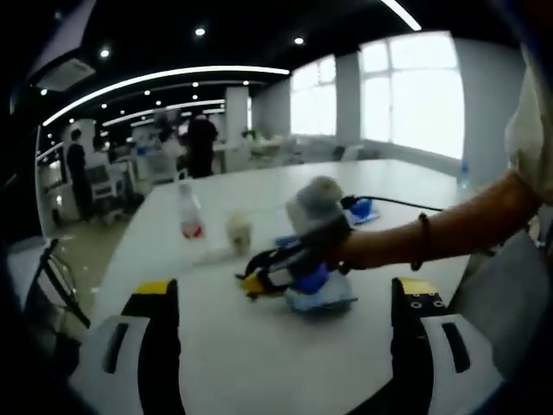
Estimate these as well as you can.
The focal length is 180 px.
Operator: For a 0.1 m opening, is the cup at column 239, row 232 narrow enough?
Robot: Yep
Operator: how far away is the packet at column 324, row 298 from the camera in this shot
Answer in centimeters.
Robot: 26.9 cm
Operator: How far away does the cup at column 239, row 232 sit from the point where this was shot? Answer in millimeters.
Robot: 358 mm
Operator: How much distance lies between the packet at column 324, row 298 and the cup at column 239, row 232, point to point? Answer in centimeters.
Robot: 20.5 cm
